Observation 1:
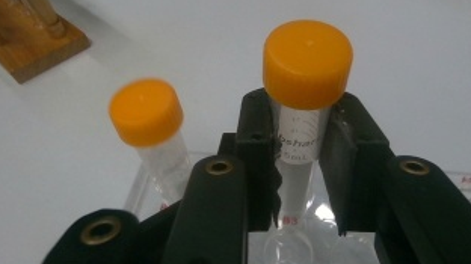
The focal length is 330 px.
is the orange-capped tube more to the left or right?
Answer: left
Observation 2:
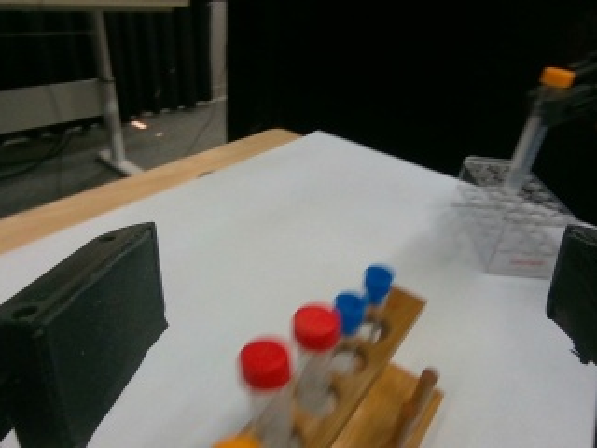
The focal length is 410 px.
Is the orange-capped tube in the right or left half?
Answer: right
